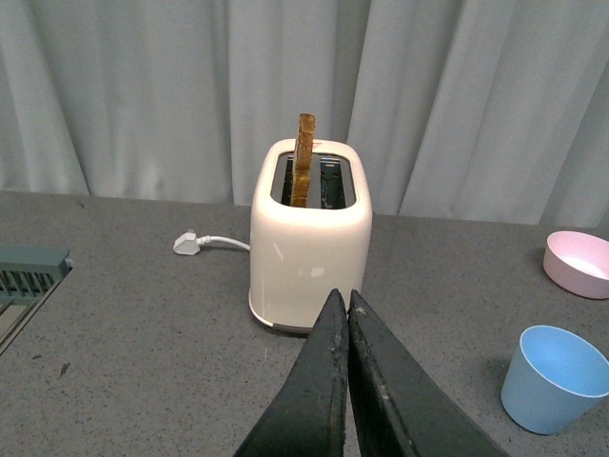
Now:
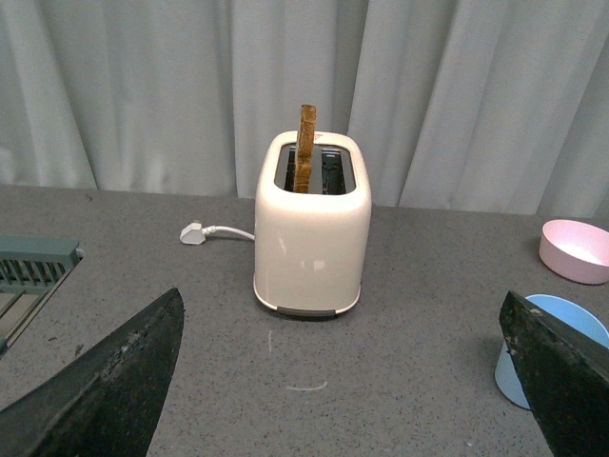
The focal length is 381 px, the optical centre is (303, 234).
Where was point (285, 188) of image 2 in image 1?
[283, 199]
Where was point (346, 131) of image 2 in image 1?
[346, 139]
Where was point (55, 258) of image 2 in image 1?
[44, 269]
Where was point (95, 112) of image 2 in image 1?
[87, 117]
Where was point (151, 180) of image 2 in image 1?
[145, 186]
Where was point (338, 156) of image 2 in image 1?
[337, 166]
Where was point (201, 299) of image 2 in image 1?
[194, 313]
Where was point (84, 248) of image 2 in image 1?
[73, 259]
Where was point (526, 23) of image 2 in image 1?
[532, 29]
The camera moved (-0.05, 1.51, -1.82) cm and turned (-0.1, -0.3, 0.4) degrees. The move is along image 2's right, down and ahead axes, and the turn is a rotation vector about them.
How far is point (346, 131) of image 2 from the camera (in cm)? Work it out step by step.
Same point in image 1: (346, 139)
Lens distortion: small
With the camera's turn undone = (346, 139) rotated by (0.1, 0.3, -0.4) degrees = (347, 138)
Disparity in y = 138 - 131 = 7 px, too small to triangulate
Estimated depth ≈ 66.4 cm
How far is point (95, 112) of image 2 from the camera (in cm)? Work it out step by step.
Same point in image 1: (87, 117)
Lens distortion: small
With the camera's turn undone = (87, 117) rotated by (0.1, 0.3, -0.4) degrees = (89, 118)
Disparity in x = 89 - 95 = -6 px, too small to triangulate
Estimated depth ≈ 65.8 cm
